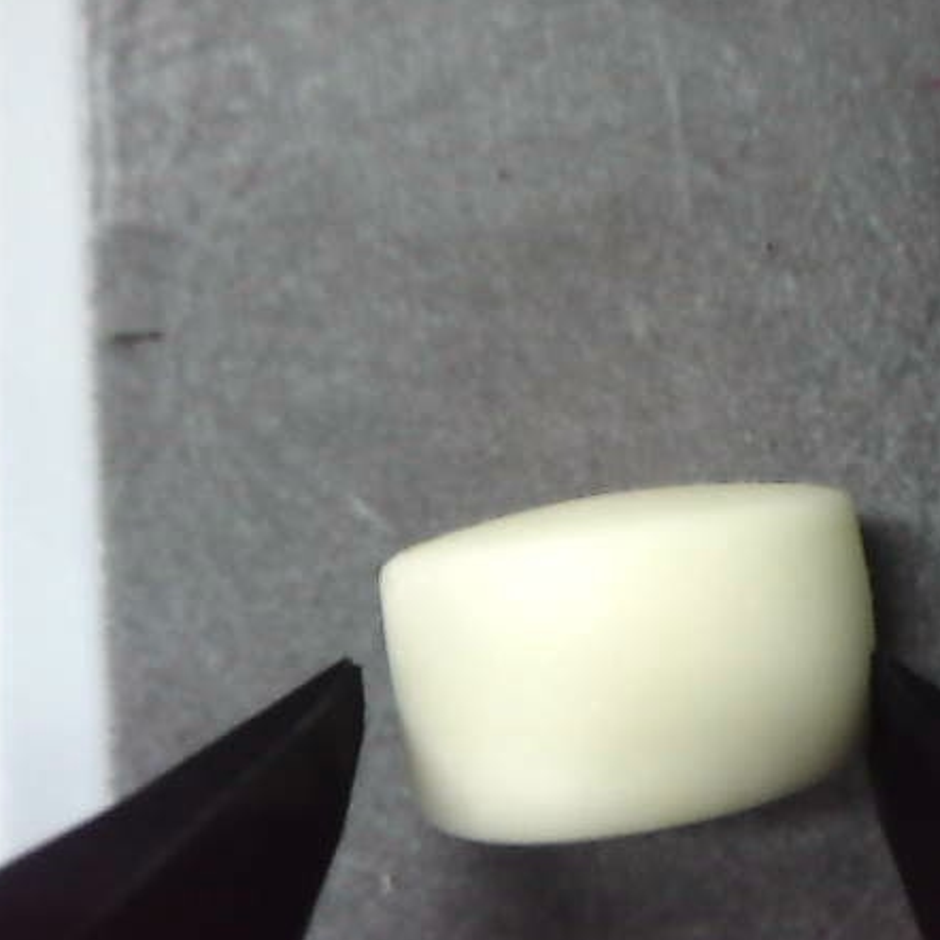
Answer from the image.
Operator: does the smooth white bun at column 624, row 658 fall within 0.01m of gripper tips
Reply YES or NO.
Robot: NO
